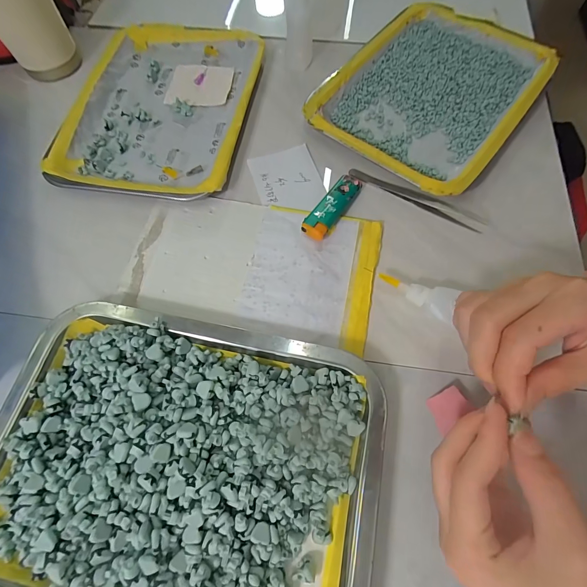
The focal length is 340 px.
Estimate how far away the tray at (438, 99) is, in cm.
37.4
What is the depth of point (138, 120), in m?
0.368
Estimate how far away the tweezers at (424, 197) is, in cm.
32.7
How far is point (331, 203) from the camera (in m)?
0.307
